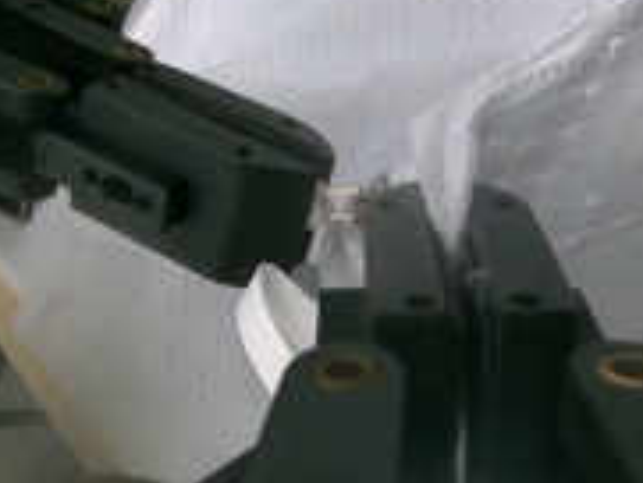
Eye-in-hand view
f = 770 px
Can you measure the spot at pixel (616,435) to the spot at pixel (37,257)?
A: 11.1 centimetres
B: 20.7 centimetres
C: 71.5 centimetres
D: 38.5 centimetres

D

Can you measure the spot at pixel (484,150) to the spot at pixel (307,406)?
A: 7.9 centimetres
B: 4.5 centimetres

A

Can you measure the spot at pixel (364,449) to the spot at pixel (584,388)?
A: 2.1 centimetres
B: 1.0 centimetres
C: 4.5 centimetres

A

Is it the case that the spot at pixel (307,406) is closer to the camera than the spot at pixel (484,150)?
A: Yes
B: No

A

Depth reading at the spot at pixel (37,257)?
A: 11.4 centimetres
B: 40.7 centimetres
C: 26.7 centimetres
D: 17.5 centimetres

B

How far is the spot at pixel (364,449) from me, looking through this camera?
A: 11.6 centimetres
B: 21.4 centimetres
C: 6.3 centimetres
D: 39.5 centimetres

C

